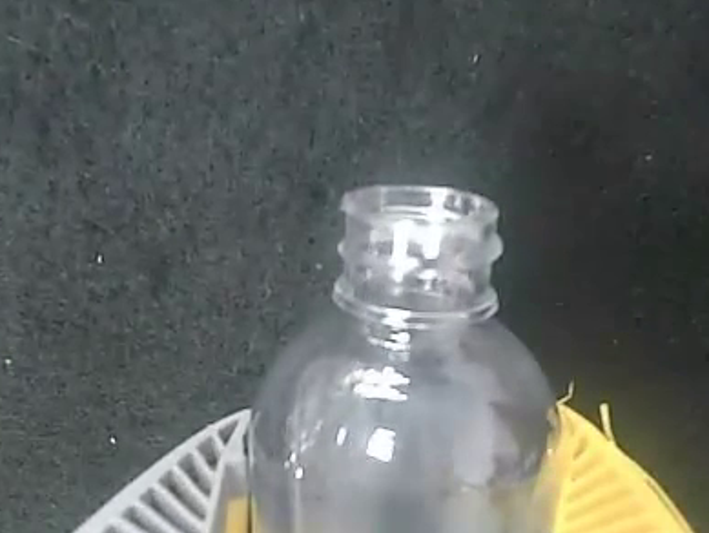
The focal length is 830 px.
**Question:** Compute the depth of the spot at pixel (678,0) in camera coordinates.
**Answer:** 131 millimetres.

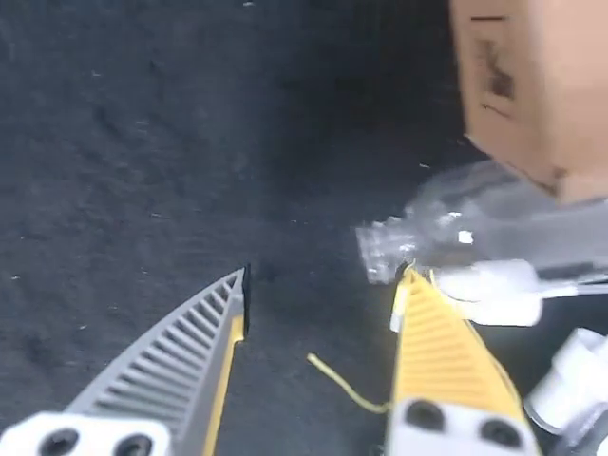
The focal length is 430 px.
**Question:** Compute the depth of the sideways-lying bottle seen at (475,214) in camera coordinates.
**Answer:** 146 millimetres.

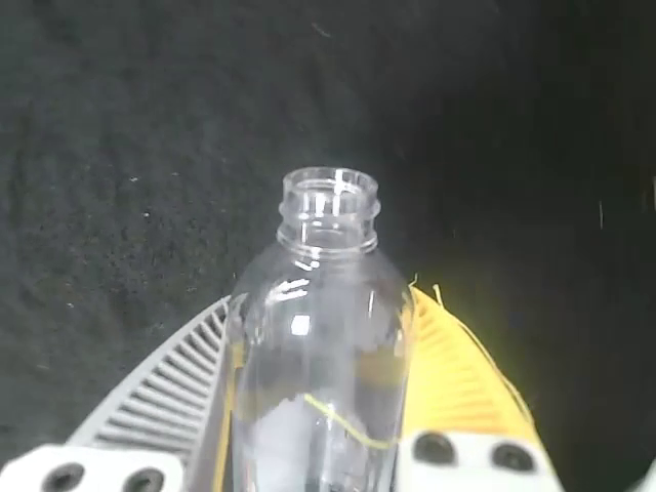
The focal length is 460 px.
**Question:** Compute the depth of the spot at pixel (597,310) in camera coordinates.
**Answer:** 164 millimetres.

